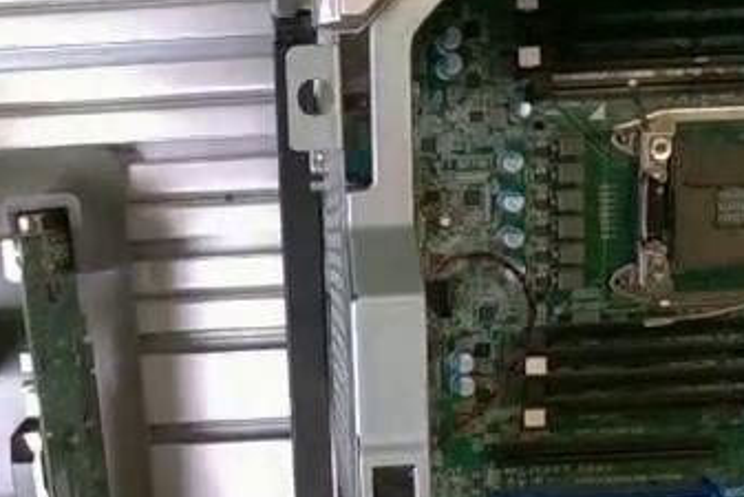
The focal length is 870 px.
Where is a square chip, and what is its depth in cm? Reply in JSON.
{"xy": [742, 195], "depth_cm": 34.1}
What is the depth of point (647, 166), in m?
0.337
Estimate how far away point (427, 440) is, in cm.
20.4
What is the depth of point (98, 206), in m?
0.354
